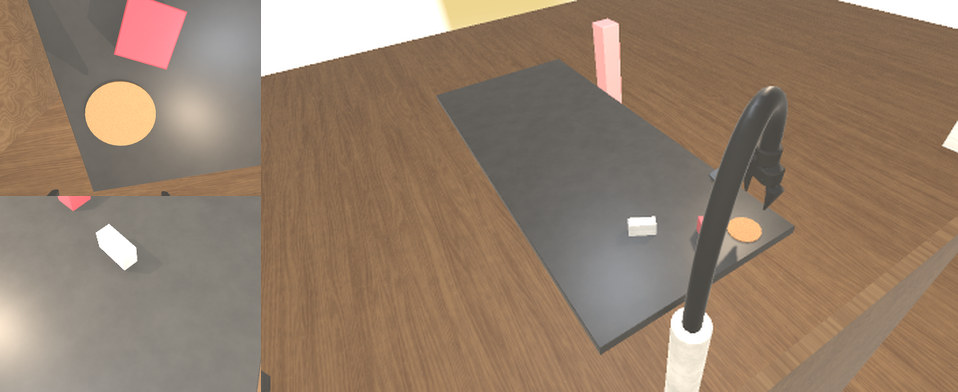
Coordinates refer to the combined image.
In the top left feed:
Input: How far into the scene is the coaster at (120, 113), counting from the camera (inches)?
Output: 8.5
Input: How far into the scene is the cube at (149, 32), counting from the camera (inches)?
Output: 5.6
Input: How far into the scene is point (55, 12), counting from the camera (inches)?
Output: 7.0
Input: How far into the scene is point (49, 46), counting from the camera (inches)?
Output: 7.5
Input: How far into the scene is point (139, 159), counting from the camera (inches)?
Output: 9.7
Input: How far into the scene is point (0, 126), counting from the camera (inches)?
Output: 18.3
